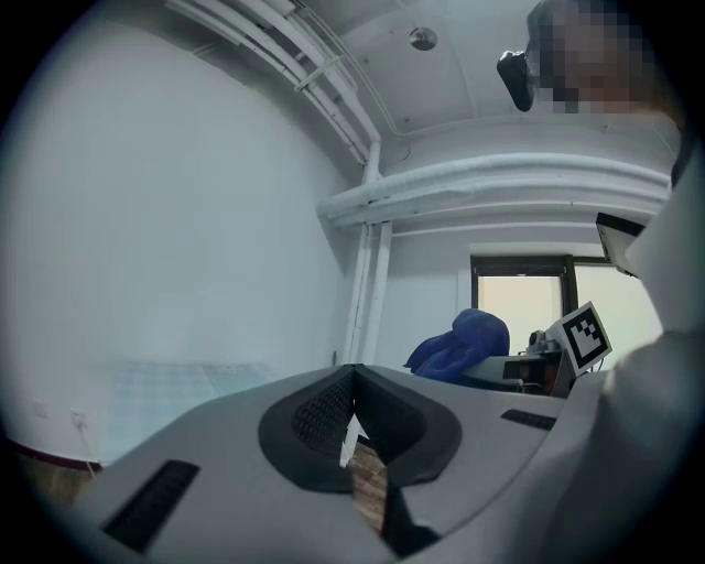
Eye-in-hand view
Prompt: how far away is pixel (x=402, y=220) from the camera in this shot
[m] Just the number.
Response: 1.442

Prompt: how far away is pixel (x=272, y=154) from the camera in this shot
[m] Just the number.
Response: 0.976

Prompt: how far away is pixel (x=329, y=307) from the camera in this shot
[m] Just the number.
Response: 1.536

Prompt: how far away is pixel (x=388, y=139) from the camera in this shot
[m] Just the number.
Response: 1.532

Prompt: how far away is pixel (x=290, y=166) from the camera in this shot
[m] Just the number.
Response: 1.118

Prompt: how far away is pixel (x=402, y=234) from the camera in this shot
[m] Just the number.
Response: 1.474

